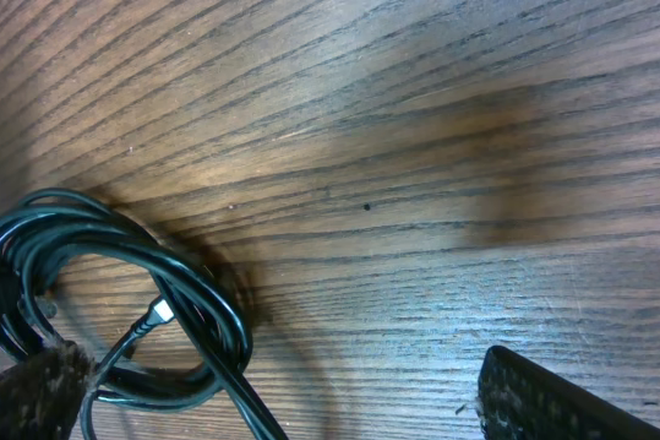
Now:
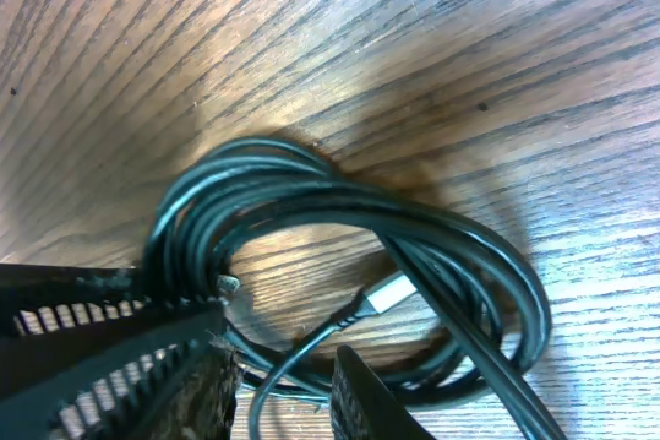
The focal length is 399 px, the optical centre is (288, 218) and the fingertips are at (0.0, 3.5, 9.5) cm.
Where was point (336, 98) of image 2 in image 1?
[252, 173]
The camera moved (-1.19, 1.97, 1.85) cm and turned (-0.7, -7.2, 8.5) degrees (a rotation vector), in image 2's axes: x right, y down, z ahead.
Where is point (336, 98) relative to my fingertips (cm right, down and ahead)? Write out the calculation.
In image 1: (252, 173)
Lens distortion: small
Without the rotation = (252, 173) rotated by (0.7, 7.2, -8.5) degrees = (295, 170)
Parallax in y = 170 - 98 = 72 px
Pixels from centre = 170 - 218 = -48 px
Depth = (focal length * move down - pixels from centre * move ahead) / parallax = (399 * 1.97 - (-48) * 1.85) / 72 = (786.03 - (-88.8)) / 72 = 874.83 / 72 = 12.2 cm
Right of the camera = (x - centre x) * depth / focal length = (336 - 288) * 12.2 / 399 = 1.5 cm
Down from the camera = (y - centre y) * depth / focal length = (98 - 218) * 12.2 / 399 = -3.7 cm
From the fingertips = (right, down, depth) - fingertips = (1.5, -3.7, 12.2) - (0.0, 3.5, 9.5) = (1.5, -7.2, 2.7) cm
Between the fingers? no
